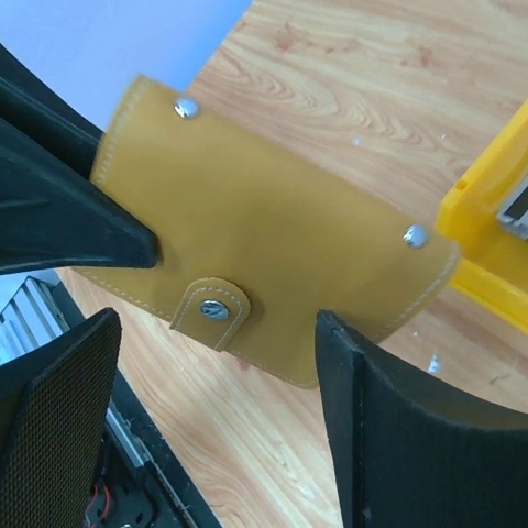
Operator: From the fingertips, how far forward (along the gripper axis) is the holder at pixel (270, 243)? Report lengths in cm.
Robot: approx. 1.3 cm
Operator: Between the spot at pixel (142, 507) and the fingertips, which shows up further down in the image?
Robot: the spot at pixel (142, 507)
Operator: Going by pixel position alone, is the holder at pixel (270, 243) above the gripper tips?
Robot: yes
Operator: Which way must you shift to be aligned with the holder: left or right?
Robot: right
